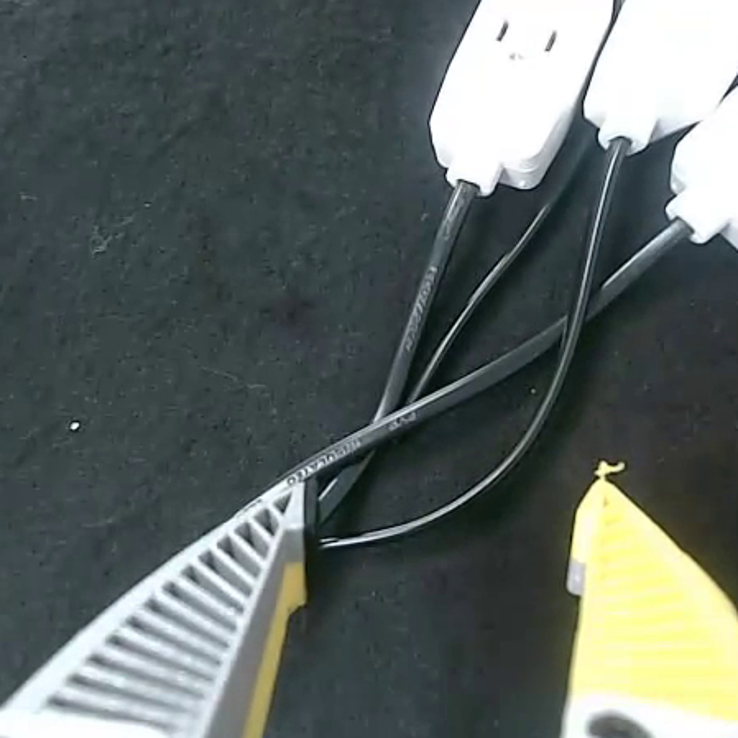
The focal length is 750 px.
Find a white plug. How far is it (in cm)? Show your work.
Location: (520, 69)
Edge pixels: (455, 55), (576, 101)
Size in pixels = sqrt((576 - 455)^2 + (101 - 55)^2) = 129 px
True size ≈ 3.0 cm
Depth = focal length * true size / size in pixels = 750 * 3.0 / 129 = 17.4 cm
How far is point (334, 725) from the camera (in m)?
0.16
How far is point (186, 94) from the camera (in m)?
0.21
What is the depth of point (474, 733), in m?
0.15
